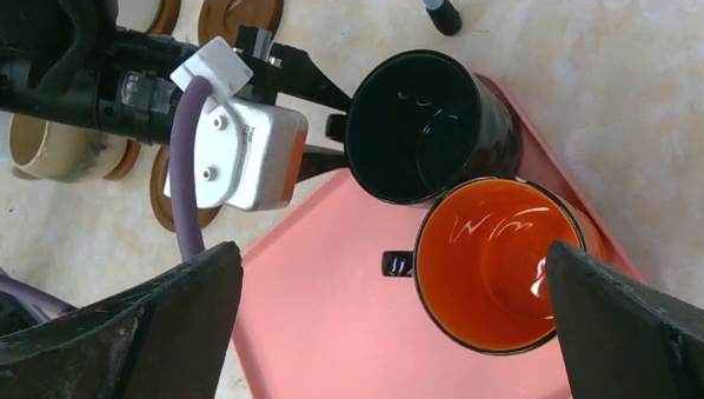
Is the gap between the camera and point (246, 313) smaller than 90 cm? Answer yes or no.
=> yes
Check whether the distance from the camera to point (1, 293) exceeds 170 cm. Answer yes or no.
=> no
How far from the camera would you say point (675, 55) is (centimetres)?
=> 28.0 cm
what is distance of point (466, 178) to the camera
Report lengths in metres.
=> 0.275 m
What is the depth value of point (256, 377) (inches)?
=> 17.4 in
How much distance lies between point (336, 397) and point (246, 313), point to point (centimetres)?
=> 11.5 cm
